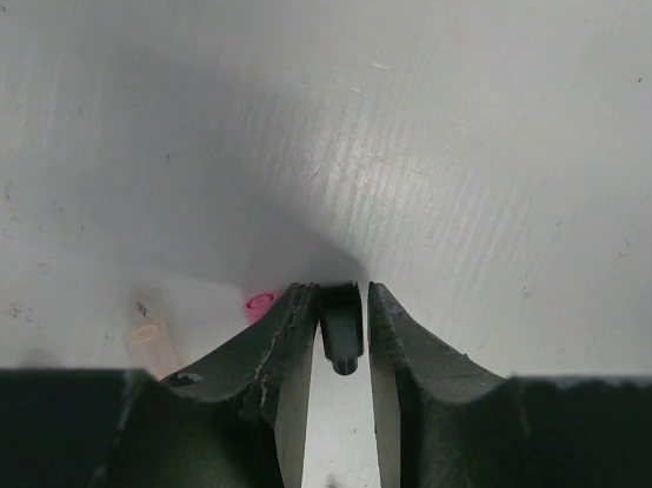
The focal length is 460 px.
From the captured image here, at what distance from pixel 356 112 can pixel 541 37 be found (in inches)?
2.54

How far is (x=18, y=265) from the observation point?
0.436 feet

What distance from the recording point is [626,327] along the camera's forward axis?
0.185 metres

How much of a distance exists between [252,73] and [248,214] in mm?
41

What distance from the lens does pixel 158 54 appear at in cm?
12.3

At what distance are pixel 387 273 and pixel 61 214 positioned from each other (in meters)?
0.100

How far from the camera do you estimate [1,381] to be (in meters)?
0.035

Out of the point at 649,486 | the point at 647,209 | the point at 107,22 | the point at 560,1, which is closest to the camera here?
the point at 649,486

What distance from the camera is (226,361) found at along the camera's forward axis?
83 millimetres

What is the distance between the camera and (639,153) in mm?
161

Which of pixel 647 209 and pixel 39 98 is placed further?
pixel 647 209

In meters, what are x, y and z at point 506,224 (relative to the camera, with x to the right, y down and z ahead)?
(0.063, -0.007, 0.159)

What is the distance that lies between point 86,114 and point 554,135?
0.474ft

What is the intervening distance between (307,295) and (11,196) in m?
0.085

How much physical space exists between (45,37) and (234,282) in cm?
8.3

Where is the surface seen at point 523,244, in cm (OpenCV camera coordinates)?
(7.1, 0.0, 16.3)

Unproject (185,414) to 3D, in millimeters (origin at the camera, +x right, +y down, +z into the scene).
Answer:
(-13, 15, 42)

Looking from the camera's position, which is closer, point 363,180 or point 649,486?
point 649,486

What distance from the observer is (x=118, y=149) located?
12.9cm

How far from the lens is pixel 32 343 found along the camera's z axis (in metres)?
0.141

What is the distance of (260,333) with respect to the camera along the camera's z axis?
0.099 m

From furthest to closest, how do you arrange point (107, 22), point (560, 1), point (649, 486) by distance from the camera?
point (560, 1)
point (107, 22)
point (649, 486)
